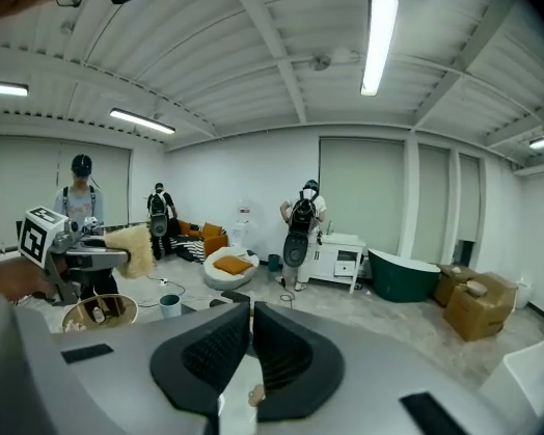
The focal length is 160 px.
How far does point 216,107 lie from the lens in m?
2.353

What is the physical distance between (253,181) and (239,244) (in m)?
1.295

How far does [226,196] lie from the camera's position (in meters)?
3.330

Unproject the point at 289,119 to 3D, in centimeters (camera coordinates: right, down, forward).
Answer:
(33.3, -177.1, 262.8)

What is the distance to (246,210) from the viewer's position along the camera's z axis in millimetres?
2925

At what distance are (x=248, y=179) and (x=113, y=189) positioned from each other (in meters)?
3.423

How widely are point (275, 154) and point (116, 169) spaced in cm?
390.6

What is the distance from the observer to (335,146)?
2718 mm

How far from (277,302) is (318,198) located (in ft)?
4.827

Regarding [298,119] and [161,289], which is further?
[298,119]

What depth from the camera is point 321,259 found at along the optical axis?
2.279m

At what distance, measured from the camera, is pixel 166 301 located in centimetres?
45.8

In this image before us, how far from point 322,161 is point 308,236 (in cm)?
155.7

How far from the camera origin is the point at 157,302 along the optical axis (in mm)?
1491

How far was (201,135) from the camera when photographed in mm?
3314

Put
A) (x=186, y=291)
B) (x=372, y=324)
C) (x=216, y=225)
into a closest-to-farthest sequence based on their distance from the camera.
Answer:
(x=372, y=324) → (x=186, y=291) → (x=216, y=225)

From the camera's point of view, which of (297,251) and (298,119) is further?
(298,119)

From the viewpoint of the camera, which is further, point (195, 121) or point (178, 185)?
point (178, 185)

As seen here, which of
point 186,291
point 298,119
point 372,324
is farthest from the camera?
point 298,119

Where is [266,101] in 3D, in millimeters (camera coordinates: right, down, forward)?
(-60, -1886, 2242)

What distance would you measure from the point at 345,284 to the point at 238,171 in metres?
2.966

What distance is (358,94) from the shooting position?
6.014 ft

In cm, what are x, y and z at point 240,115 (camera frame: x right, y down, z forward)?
(-57.0, -195.3, 269.0)
